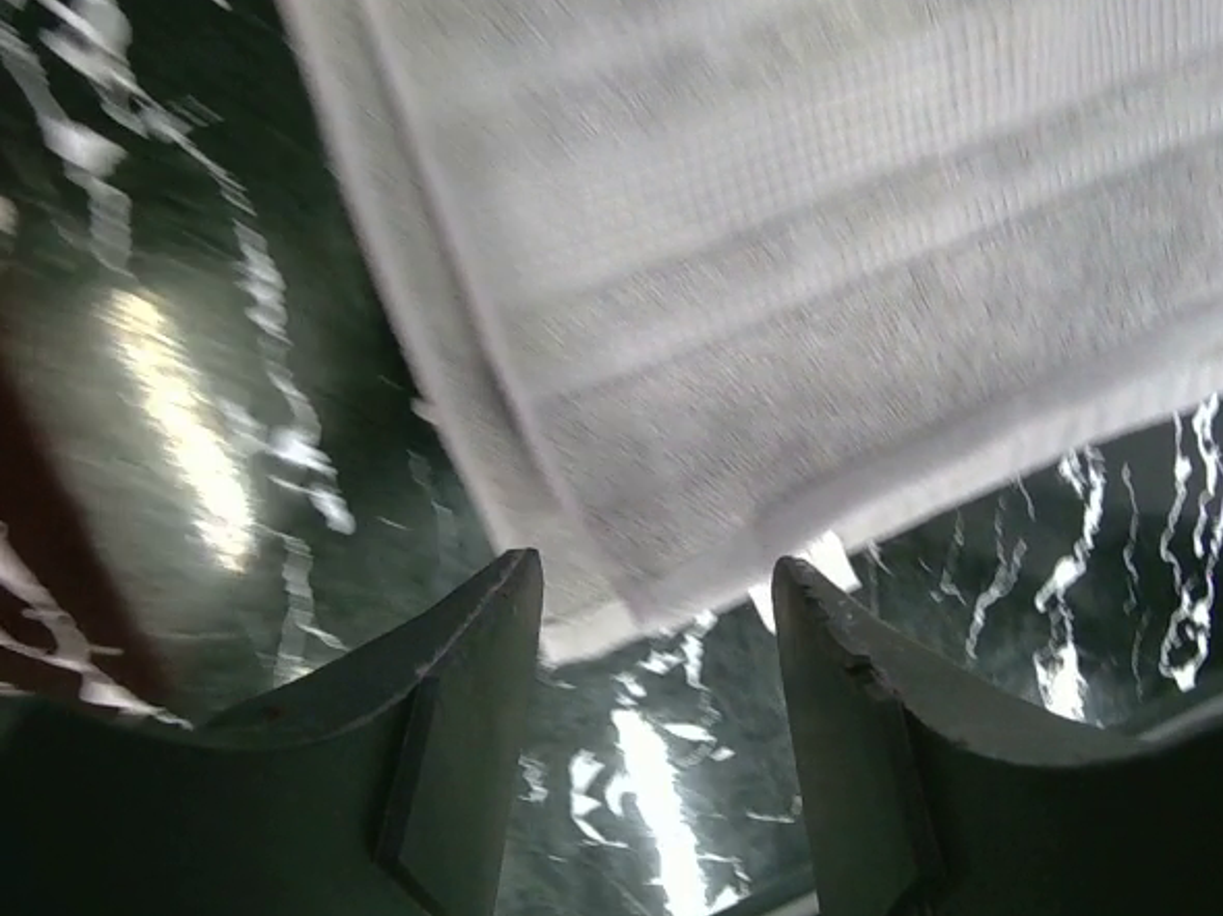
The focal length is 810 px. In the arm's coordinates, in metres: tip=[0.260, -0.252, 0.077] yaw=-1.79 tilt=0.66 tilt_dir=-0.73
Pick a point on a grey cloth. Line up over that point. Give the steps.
Grey cloth: at (761, 260)
Spot straight below the gripper: (569, 476)
Gap right in the image ≈ 0.051 m
Gap up in the image ≈ 0.053 m
Image right, in the arm's axes = (cos(yaw), sin(yaw)) = (cos(-1.79), sin(-1.79)) = (-0.217, -0.976)
Image up, in the arm's axes = (-sin(yaw), cos(yaw)) = (0.976, -0.217)
Move = gap right × image right + gap up × image up = 0.051 × (-0.217, -0.976) + 0.053 × (0.976, -0.217) = (0.041, -0.061) m
Target = tip + move = (0.260, -0.252) + (0.041, -0.061) = (0.301, -0.313) m
Length of the move = √(0.041² + (-0.061)²) = 0.073 m
Lined up already (within 0.02 m)? 0.073 ≥ 0.02, so no
